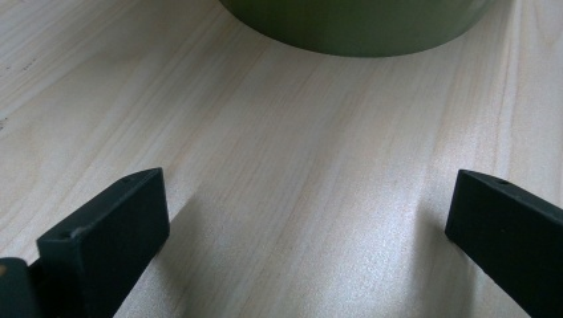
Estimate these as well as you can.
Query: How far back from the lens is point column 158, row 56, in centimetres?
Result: about 13.5 cm
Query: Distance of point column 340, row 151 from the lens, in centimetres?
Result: about 11.3 cm
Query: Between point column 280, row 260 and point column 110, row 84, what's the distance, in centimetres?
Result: about 10.6 cm
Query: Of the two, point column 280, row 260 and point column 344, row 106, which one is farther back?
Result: point column 344, row 106
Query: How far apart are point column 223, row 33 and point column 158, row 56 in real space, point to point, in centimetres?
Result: about 3.3 cm
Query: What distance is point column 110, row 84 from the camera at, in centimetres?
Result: about 12.7 cm
